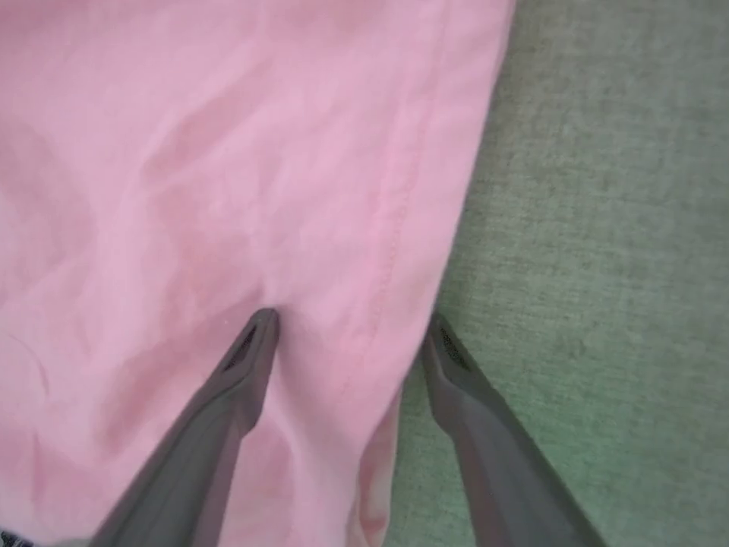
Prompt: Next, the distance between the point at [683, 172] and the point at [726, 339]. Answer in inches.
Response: 1.5

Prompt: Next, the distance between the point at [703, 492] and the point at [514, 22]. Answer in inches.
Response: 4.5

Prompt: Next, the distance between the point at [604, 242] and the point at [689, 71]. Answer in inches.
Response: 1.6

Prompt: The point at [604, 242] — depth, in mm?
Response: 84

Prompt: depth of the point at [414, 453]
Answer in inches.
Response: 3.9

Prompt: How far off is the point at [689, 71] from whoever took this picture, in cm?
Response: 8.0

